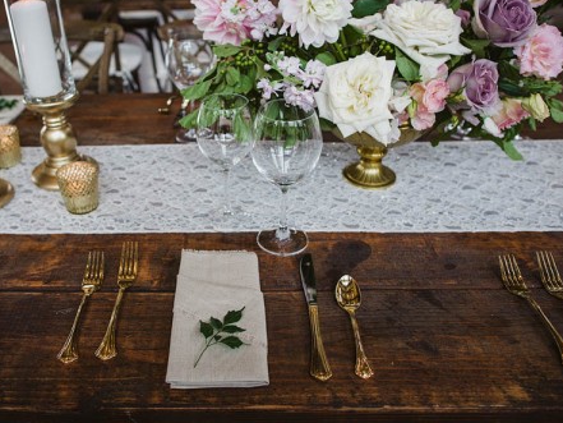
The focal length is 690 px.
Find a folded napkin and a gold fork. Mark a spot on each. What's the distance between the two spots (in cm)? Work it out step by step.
Folded napkin: pixel (217, 299), depth ≈ 86.8 cm
Gold fork: pixel (524, 293), depth ≈ 87.2 cm
Difference in the image plane ≈ 38.6 cm
Depth difference = 87.2 - 86.8 = 0.4 cm
Total distance = sqrt(difference in the image plane^2 + depth difference^2) = sqrt(38.6^2 + 0.4^2) = 38.6 cm
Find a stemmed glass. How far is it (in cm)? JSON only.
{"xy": [285, 164], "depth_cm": 93.2}
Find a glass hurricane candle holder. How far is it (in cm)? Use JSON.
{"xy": [42, 56], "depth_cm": 109.4}
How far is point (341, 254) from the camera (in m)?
0.953
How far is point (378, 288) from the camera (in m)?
0.890
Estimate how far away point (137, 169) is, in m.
1.193
